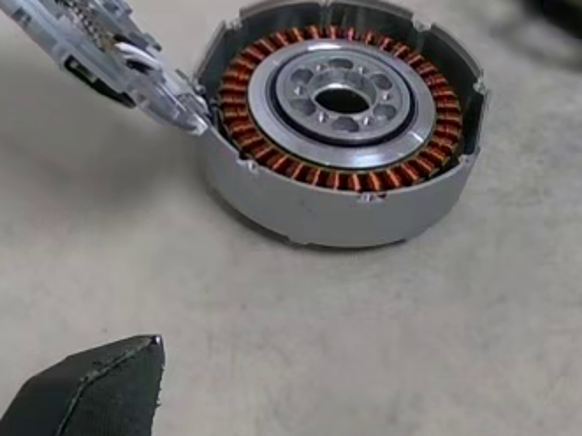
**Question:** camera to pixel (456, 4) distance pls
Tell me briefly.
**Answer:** The camera is 9.3 inches from pixel (456, 4).

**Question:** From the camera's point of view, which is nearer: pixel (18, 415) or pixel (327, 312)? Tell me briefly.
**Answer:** Pretty sure it's pixel (18, 415).

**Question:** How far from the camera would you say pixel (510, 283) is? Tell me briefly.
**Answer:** Depth: 6.5 inches.

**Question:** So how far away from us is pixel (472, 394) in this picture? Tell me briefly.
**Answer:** That's 5.7 inches.

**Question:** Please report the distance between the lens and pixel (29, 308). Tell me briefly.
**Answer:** Around 5.9 inches.

